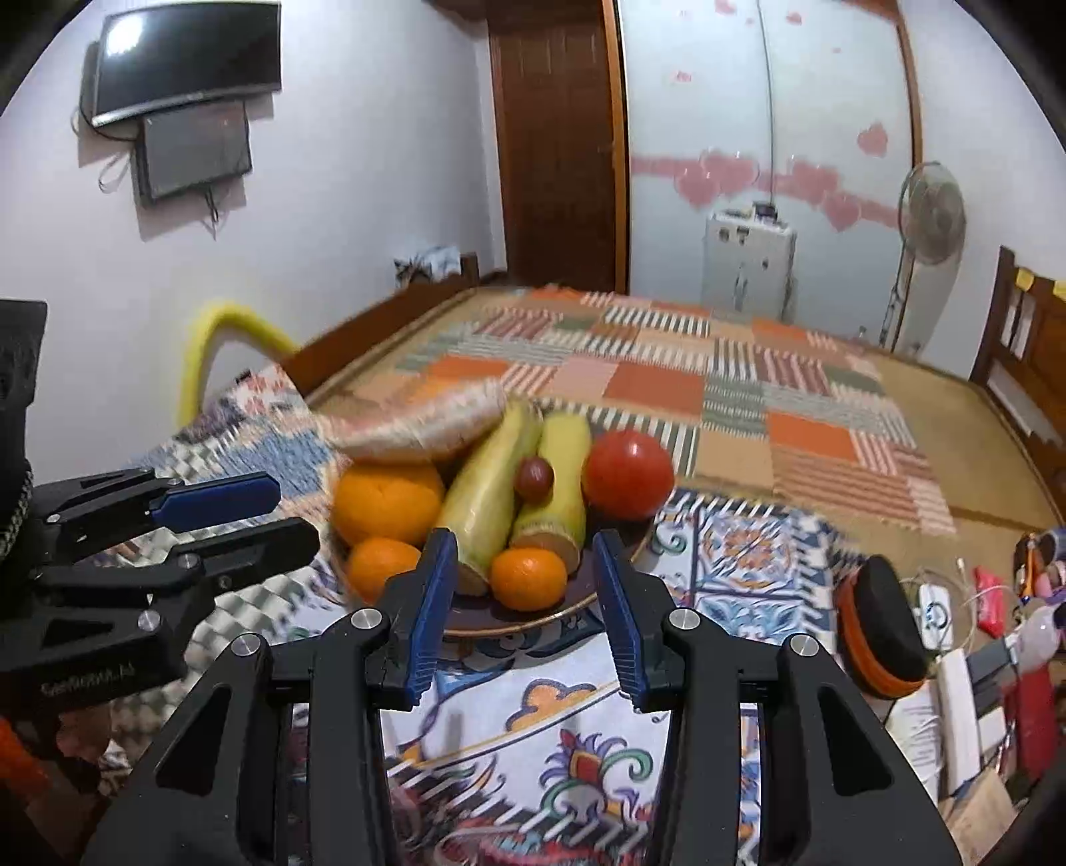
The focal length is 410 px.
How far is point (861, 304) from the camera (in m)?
1.395
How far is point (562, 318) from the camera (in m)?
1.059
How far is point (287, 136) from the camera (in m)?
1.029
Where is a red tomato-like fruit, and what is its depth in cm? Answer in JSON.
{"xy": [627, 479], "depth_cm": 19.4}
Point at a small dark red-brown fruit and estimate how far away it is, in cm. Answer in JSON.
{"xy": [534, 476], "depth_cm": 19.8}
